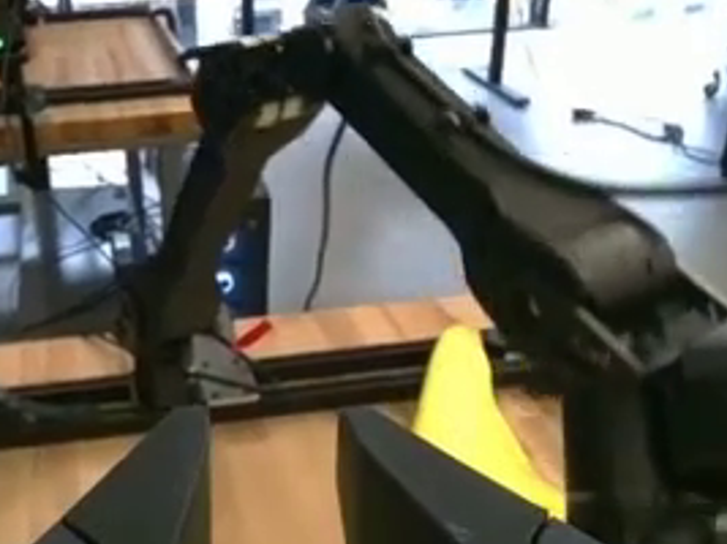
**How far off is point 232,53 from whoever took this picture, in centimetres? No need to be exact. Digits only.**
53

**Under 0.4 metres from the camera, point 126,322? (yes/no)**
no

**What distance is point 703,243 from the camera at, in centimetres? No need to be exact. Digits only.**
335

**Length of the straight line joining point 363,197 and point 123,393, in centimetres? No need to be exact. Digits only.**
291

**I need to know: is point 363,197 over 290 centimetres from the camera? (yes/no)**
yes

